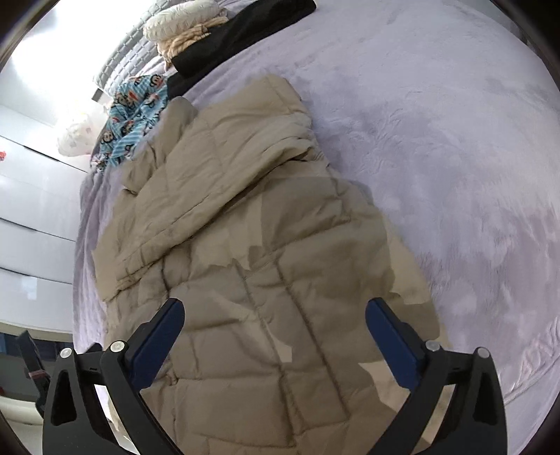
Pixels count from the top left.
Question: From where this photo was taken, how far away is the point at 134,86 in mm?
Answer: roughly 520 millimeters

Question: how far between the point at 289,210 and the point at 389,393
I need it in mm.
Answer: roughly 166 millimeters

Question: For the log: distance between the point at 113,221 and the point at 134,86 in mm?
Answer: roughly 588 millimeters

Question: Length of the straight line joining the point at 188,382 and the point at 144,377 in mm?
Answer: roughly 178 millimeters

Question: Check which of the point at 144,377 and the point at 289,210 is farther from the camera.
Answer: the point at 289,210

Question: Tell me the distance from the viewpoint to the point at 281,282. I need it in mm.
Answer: roughly 175 millimeters

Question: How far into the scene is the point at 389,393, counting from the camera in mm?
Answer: roughly 105 millimeters

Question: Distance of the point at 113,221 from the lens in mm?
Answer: roughly 374 millimeters

